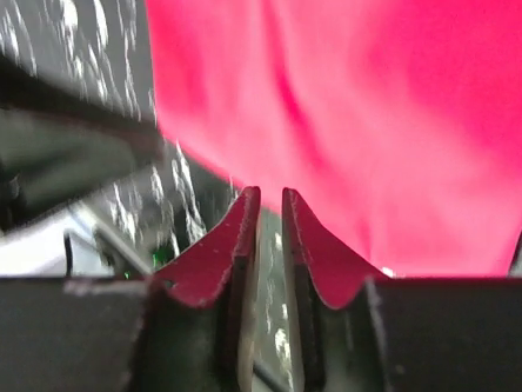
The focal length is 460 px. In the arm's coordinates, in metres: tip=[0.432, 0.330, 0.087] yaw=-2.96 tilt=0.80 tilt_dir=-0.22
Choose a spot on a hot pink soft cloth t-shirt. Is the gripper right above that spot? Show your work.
Hot pink soft cloth t-shirt: at (383, 22)
Going straight down, the gripper lands at: (380, 116)
Error right in the image ≈ -0.002 m
Error up in the image ≈ 0.039 m
Image right, in the arm's axes = (cos(yaw), sin(yaw)) = (cos(-2.96), sin(-2.96)) = (-0.984, -0.181)
Image up, in the arm's axes = (-sin(yaw), cos(yaw)) = (0.181, -0.984)
Move = error right * image right + error up * image up = -0.002 * (-0.984, -0.181) + 0.039 * (0.181, -0.984) = (0.009, -0.038) m
Goal = tip + move = (0.432, 0.330) + (0.009, -0.038) = (0.441, 0.292) m
Distance to move = sqrt(0.009^2 + (-0.038)^2) = 0.039 m
Lined up (within 0.02 m)? 0.039 >= 0.02, so no
